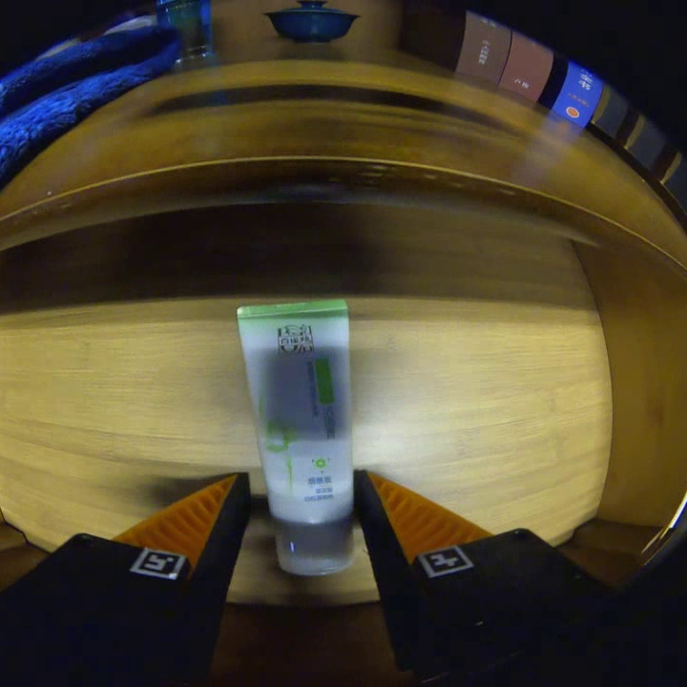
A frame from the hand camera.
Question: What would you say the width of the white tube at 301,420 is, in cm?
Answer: 3.8

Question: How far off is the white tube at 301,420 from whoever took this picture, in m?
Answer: 0.118

